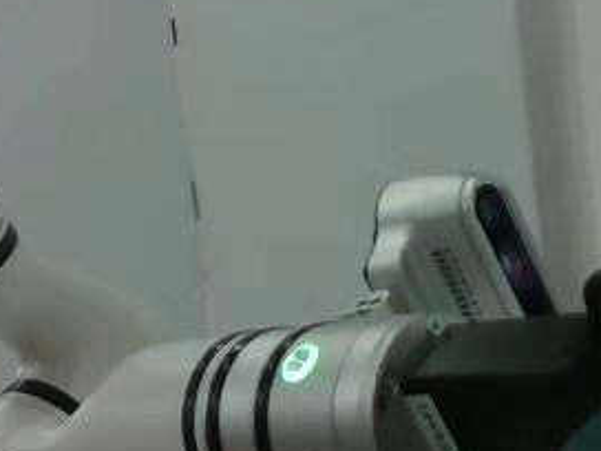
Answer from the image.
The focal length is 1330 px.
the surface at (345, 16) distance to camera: 1.467 meters.
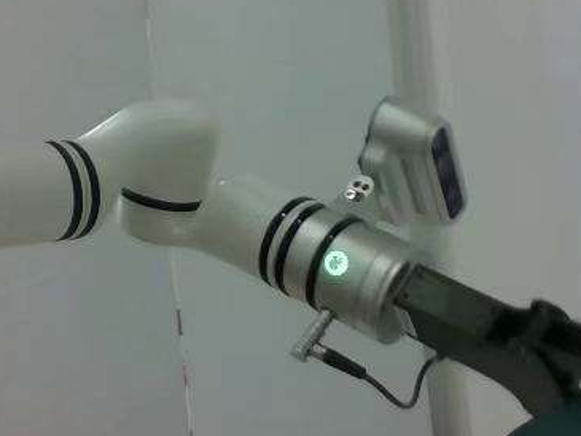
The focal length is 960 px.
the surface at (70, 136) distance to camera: 1.535 meters.
